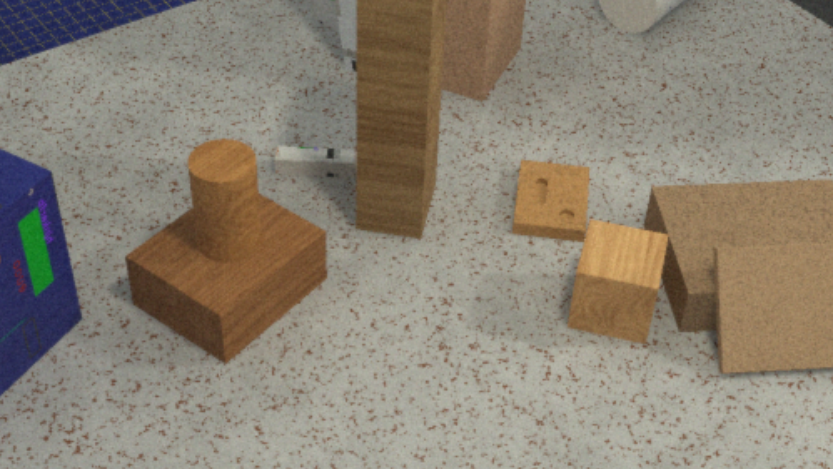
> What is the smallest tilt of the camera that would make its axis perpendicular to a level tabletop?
47 deg.
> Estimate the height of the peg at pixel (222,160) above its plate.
6 cm.
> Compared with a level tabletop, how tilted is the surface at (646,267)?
0 deg.
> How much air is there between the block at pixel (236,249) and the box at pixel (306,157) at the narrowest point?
6 cm.
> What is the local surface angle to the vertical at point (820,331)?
45 deg.
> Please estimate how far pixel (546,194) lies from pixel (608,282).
13 cm.
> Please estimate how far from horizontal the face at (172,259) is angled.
0 deg.
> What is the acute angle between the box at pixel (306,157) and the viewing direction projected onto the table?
90 deg.
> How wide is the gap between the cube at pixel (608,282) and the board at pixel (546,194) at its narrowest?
3 cm.
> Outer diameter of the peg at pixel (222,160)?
4 cm.
